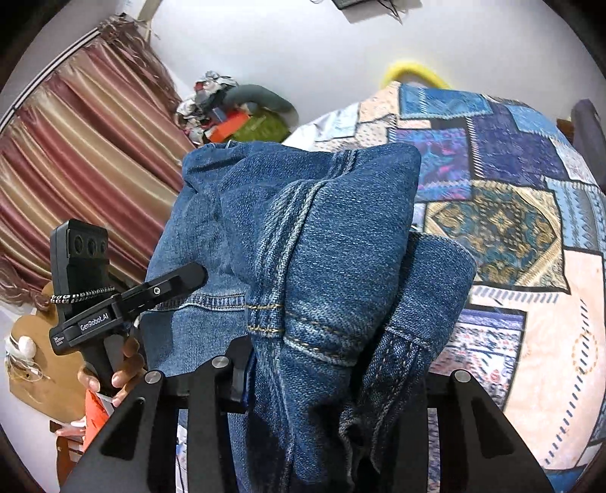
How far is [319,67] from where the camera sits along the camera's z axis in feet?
3.598

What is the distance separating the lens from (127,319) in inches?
4.40

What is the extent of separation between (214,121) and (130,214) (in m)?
0.909

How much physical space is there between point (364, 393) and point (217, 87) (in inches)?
71.51

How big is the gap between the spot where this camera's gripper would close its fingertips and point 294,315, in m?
0.070

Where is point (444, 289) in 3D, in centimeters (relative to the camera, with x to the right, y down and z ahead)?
(4.5, 1.1, 6.5)

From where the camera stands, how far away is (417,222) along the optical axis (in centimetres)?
32.2

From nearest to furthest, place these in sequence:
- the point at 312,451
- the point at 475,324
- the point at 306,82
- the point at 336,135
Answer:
the point at 312,451 < the point at 475,324 < the point at 336,135 < the point at 306,82

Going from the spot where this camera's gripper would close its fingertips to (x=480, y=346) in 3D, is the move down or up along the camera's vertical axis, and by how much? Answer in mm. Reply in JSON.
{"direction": "down", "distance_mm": 73}

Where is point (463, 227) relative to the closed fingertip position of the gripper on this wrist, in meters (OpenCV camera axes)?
(0.219, -0.076, 0.142)

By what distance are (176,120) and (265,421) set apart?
2.185m

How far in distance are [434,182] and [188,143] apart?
1843 millimetres

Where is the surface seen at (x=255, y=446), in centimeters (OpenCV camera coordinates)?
(-2.0, 7.5, 6.7)

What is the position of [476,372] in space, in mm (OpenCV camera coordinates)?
(197, 135, 189)

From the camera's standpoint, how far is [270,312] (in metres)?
0.064

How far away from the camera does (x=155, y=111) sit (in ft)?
4.306

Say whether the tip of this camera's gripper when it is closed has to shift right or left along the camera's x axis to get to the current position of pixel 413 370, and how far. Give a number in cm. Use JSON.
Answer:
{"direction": "right", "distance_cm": 3.1}

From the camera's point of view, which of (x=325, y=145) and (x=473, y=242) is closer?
(x=473, y=242)

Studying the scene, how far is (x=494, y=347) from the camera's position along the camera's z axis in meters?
0.193

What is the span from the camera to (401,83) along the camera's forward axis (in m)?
0.528

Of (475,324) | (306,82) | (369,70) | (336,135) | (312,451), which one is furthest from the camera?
(306,82)

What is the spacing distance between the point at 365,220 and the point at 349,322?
1.17 inches

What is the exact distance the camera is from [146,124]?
128.3 centimetres

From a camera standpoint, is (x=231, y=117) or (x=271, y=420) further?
(x=231, y=117)

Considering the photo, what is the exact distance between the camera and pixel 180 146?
4.964 feet

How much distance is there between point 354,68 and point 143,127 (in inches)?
62.32

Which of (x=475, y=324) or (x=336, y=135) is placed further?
(x=336, y=135)
